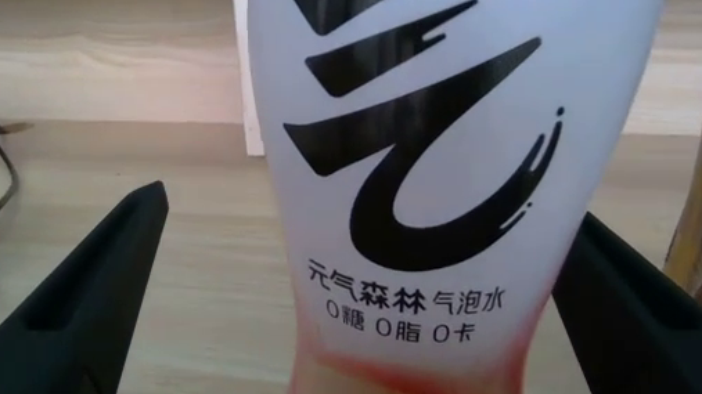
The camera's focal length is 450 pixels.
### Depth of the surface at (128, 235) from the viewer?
3.7 inches

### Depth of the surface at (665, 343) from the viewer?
3.0 inches

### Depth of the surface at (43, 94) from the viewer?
21.3 inches

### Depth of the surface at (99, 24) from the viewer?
19.6 inches

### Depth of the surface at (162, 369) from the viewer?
7.6 inches

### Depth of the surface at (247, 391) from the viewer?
7.3 inches

